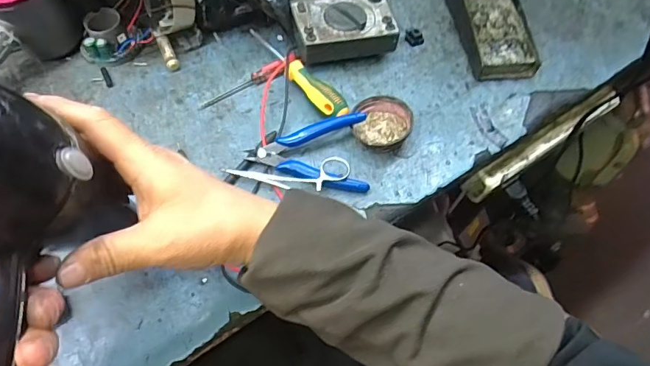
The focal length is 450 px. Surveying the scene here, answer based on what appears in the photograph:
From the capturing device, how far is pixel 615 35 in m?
0.59

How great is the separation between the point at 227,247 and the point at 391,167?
0.747ft

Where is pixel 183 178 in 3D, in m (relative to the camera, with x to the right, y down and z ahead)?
(-0.092, -0.003, 0.282)

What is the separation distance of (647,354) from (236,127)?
129.3cm

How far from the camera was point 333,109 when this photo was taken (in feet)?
1.53

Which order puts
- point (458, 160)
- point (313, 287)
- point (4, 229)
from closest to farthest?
point (4, 229) < point (313, 287) < point (458, 160)

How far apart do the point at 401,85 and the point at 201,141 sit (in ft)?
0.77

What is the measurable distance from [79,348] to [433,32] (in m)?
0.51

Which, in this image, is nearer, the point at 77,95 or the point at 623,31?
the point at 77,95

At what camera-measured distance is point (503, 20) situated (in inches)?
22.48

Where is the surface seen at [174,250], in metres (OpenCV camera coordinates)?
(-0.093, 0.042, 0.266)

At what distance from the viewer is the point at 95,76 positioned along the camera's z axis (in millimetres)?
501

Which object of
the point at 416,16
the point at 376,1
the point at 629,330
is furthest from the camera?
the point at 629,330

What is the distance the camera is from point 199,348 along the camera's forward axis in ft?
1.19

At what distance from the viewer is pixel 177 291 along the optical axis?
0.38 m

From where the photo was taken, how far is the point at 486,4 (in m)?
0.58

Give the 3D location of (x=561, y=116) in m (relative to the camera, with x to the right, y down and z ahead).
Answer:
(0.271, -0.076, 0.542)

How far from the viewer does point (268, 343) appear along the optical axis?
1.631 ft

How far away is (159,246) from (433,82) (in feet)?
1.24

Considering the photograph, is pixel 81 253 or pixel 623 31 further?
pixel 623 31

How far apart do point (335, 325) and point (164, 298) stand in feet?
0.54

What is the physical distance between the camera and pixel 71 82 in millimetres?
496

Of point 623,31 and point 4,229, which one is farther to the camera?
point 623,31
